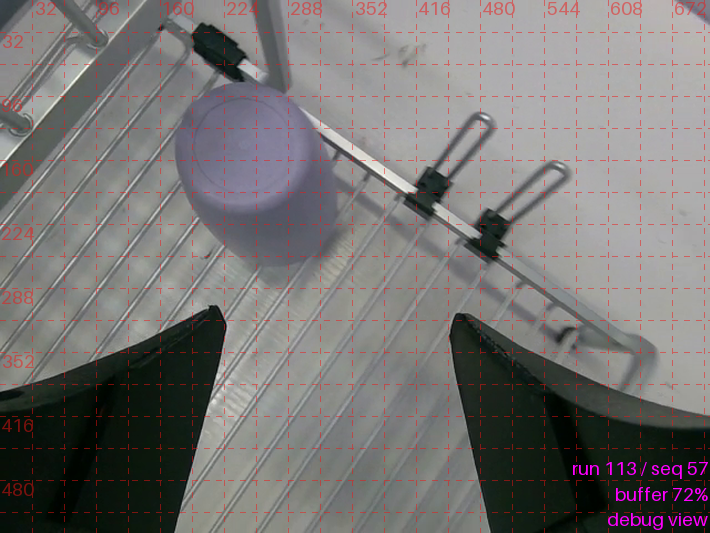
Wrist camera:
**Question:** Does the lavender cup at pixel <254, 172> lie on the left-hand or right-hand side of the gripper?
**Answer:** left

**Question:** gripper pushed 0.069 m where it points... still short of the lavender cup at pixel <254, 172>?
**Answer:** No.

